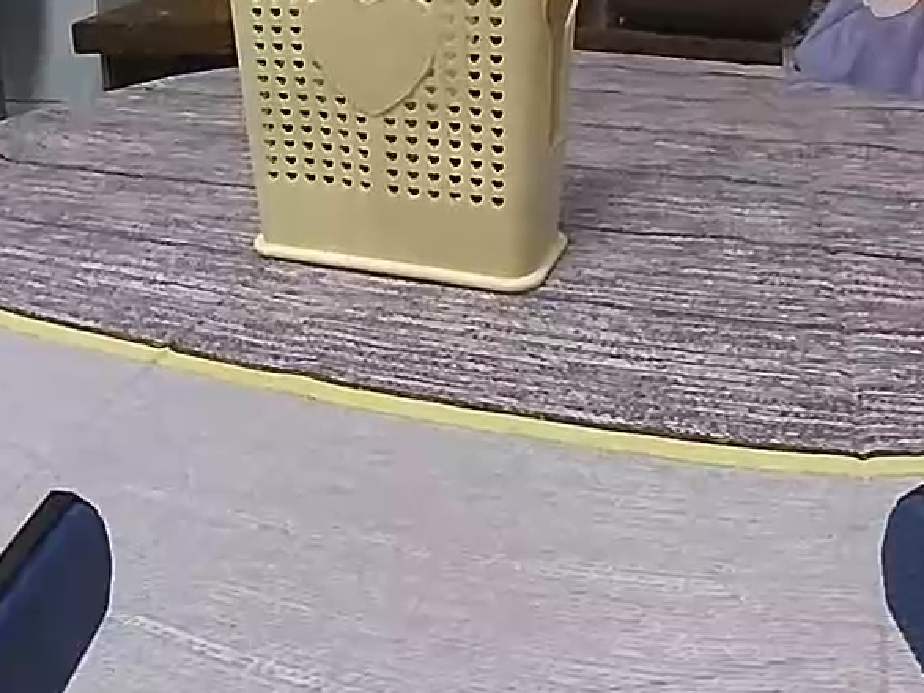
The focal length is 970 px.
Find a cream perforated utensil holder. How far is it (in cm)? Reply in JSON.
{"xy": [400, 32], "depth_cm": 36.5}
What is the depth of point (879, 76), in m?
0.863
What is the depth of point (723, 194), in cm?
49.5
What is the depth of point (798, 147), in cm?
56.7
